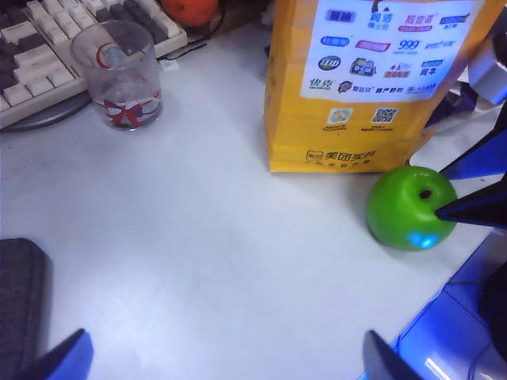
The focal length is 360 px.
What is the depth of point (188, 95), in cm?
45.5
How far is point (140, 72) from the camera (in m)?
0.367
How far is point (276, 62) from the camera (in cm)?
31.6
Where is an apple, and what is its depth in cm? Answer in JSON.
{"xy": [407, 194], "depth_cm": 31.6}
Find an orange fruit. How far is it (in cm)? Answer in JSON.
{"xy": [191, 12], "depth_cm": 45.7}
